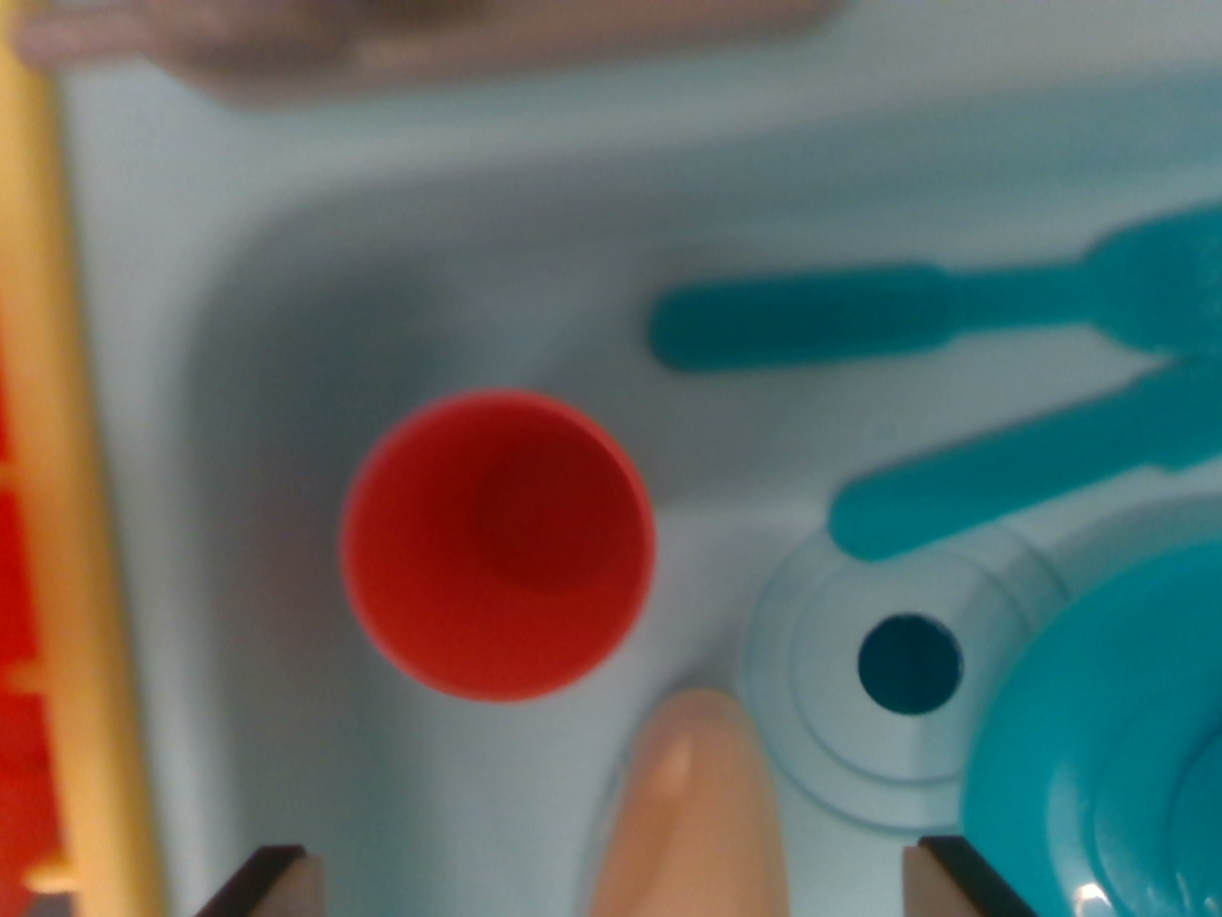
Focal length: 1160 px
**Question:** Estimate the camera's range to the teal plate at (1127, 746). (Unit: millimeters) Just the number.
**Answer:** 194

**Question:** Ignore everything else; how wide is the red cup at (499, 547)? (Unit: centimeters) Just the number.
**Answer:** 4.1

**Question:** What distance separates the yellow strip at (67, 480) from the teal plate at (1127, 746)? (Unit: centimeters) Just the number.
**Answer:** 16.5

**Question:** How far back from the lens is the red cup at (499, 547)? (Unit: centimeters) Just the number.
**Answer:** 20.3

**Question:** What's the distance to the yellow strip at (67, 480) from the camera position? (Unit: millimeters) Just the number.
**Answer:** 140

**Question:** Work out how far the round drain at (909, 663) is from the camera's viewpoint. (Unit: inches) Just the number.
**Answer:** 8.1

